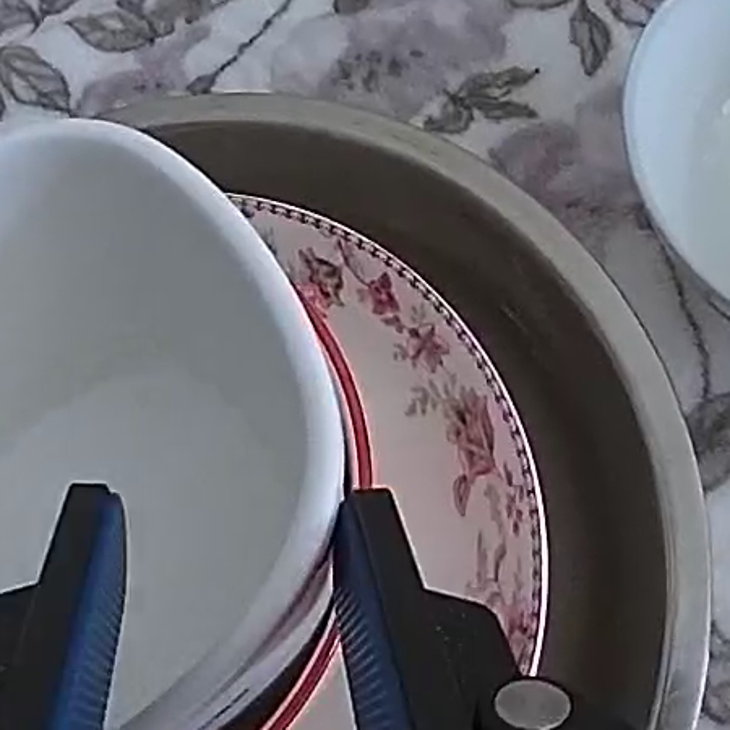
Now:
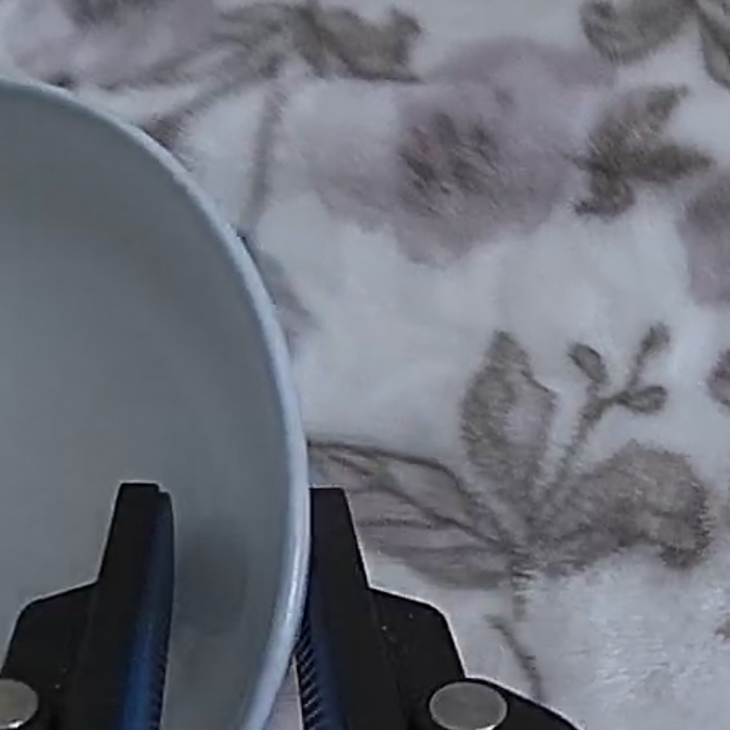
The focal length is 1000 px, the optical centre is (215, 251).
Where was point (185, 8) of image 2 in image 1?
out of view
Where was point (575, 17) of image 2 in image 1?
out of view
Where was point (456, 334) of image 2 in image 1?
out of view
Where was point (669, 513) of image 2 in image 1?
out of view
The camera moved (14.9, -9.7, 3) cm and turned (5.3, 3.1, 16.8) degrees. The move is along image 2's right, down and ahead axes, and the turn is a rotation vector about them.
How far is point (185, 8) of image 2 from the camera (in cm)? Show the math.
In image 1: out of view, so can't triangulate
Depth by eye: about 28.3 cm
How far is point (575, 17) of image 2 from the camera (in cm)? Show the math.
In image 1: out of view, so can't triangulate
Depth by eye: about 22.0 cm
